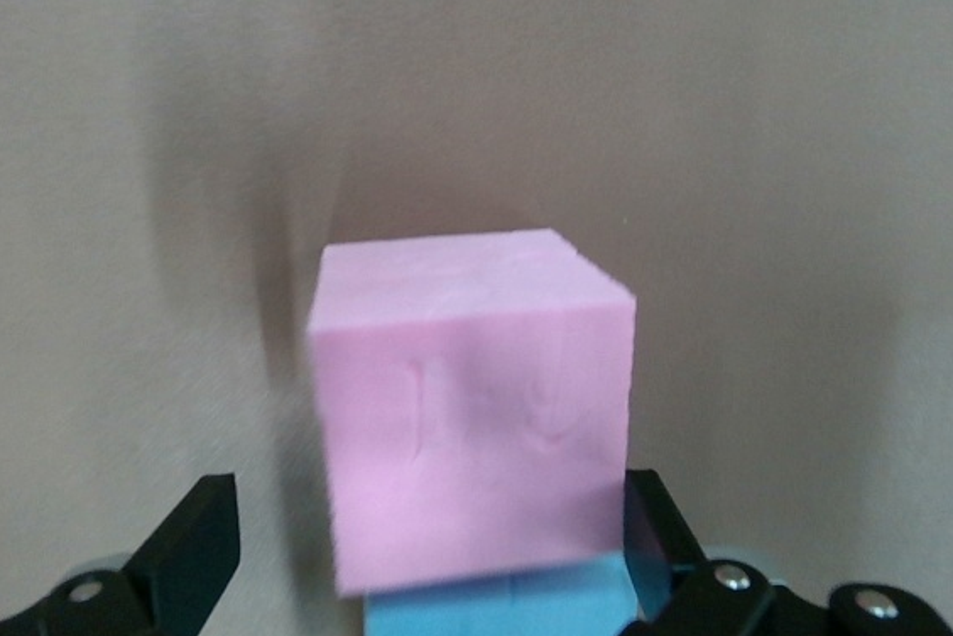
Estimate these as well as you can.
How far to the side of the end effector does the pink block seen at column 472, row 356 lie?
1.0 centimeters to the right
Report the horizontal and vertical correction that brings the gripper in line with the light blue block seen at column 568, row 606.
3.2 centimeters to the right; 2.0 centimeters down
What depth would a depth sensor at the camera report for the light blue block seen at column 568, row 606?
14.6 centimeters
In the tool frame, what's the up-or-down component of the offset to the pink block seen at column 472, row 356 from the tool axis?
4.4 centimeters up
